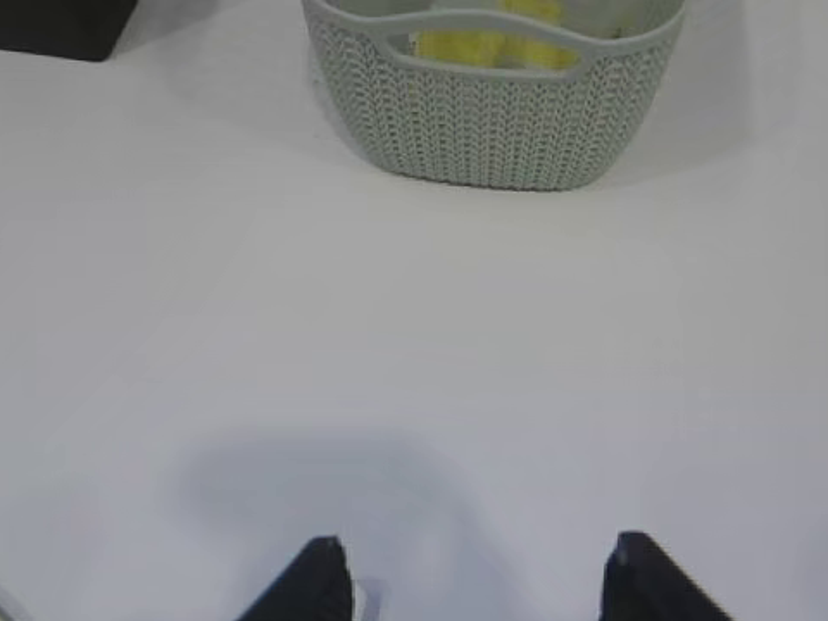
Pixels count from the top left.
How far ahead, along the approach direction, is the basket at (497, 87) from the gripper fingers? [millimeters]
about 234 mm
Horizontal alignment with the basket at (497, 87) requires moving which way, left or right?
right
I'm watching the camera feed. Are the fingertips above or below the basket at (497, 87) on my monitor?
below
